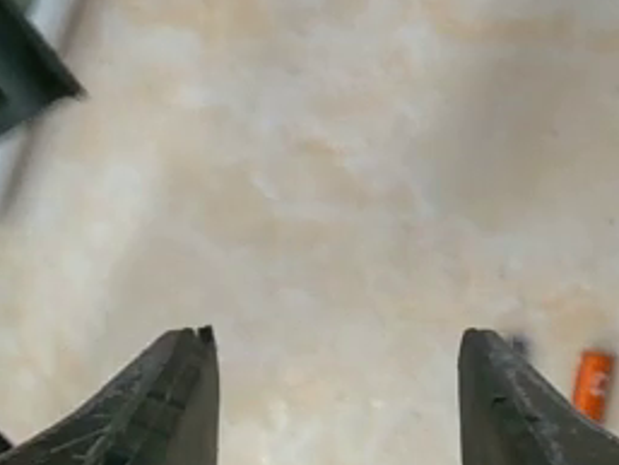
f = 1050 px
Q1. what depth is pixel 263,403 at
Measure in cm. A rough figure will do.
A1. 39

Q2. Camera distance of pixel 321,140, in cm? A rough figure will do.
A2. 39

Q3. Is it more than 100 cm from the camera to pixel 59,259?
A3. No

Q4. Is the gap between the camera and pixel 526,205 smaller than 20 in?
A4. Yes

